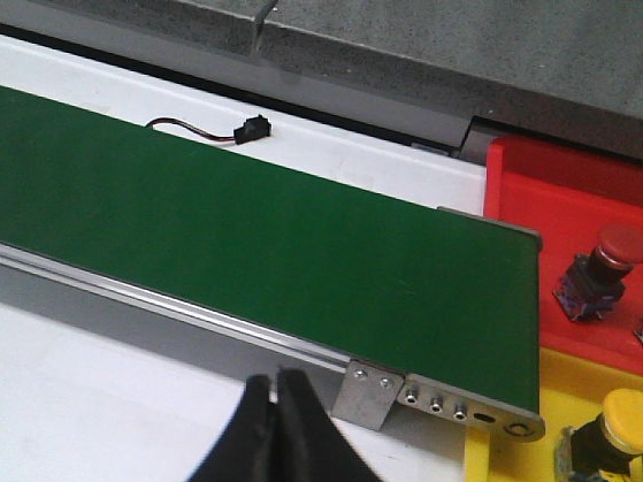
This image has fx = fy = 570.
what sideways move puts the gripper in line with the yellow button located at x=624, y=403?
Options: 0.19 m right | 0.19 m left
-> 0.19 m right
Along the tool's pointing axis, how far past the tip is the yellow button located at x=624, y=403?
Options: 0.18 m | 0.08 m
-> 0.18 m
Does the end effector need a leftward or rightward shift to align with the green conveyor located at x=404, y=287?
Options: left | right
-> right
With respect to the gripper, is the red button located at x=621, y=241 located on the left or on the right?
Options: right | left
-> right
Along the gripper's pointing direction, how far is the fingertip plane from the green conveyor located at x=404, y=287?
Options: 0.77 m | 0.25 m | 0.44 m | 0.14 m
-> 0.25 m
